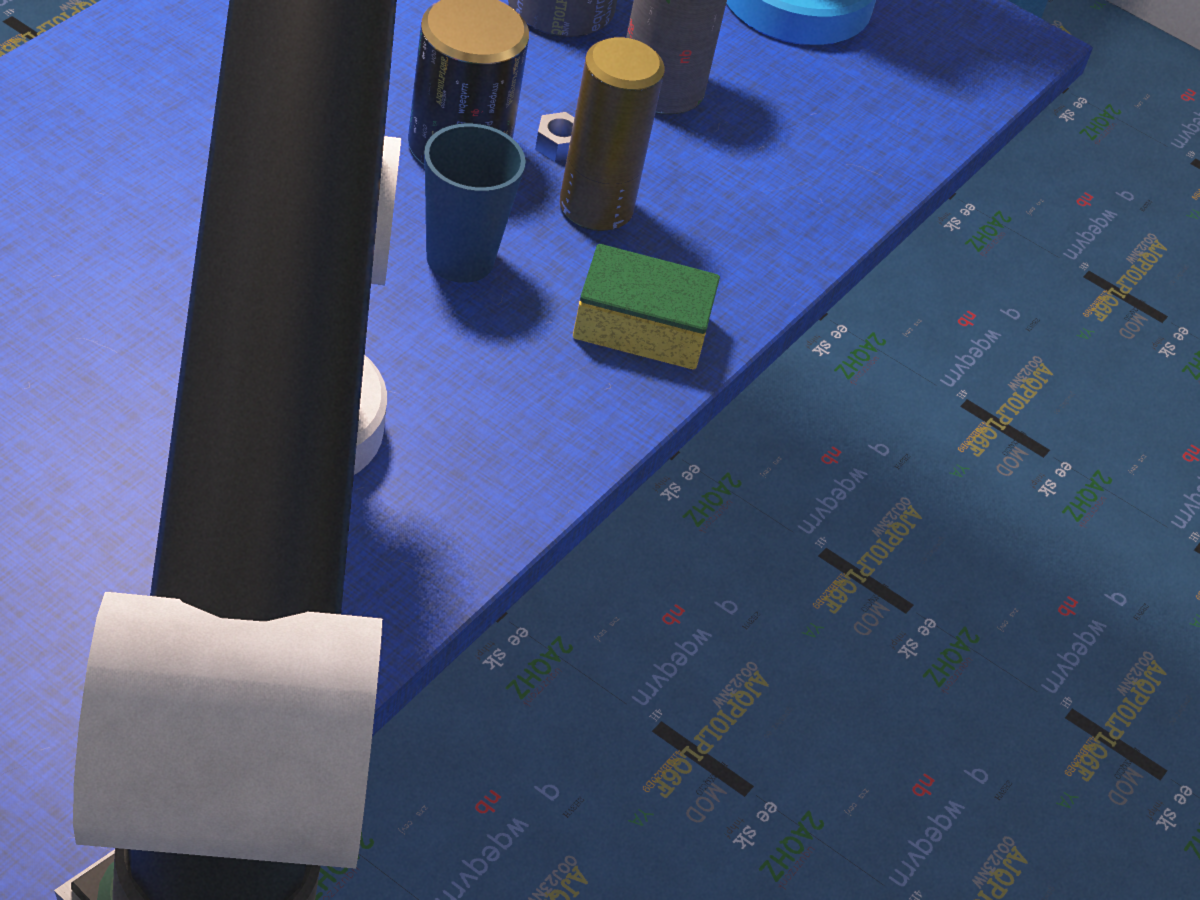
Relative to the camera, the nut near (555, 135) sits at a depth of 1.60 metres.
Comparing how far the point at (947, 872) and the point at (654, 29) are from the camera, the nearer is the point at (654, 29).
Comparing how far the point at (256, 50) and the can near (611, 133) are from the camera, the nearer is the point at (256, 50).
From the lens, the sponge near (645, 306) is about 1.46 metres away.
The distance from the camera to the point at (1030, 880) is 2.34 metres.
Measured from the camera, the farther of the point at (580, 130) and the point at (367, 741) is the point at (580, 130).
